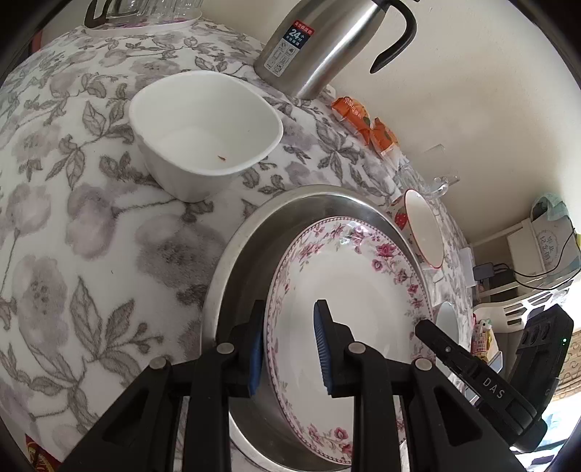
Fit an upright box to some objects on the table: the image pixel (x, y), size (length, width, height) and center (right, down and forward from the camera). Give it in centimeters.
white bowl: [195, 132]; [11.2, 11.0, 6.1]; [-7.4, -8.1, 15.7] cm

